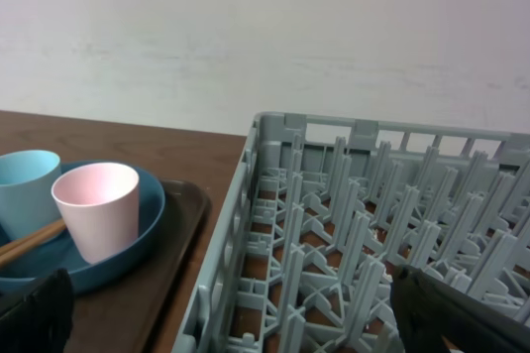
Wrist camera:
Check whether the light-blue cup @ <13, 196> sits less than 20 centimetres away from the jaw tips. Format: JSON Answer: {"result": false}
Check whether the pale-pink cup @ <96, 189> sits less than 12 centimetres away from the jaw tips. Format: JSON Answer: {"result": false}
